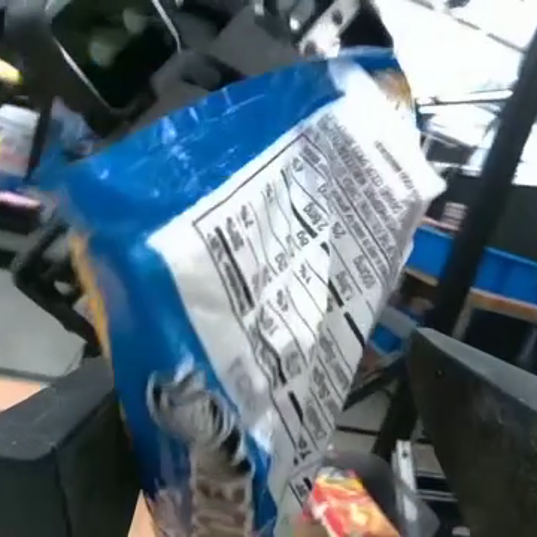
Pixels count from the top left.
jaws left of the packet located at column 245, row 211?
Answer:
No.
Would the nutrition label located at column 284, row 251 be close enough for the gripper if its fingertips can move just 0.03m?
Answer:
No.
Gripper should close in on the packet located at column 245, row 211. Down or up in the image?
Answer:
Up.
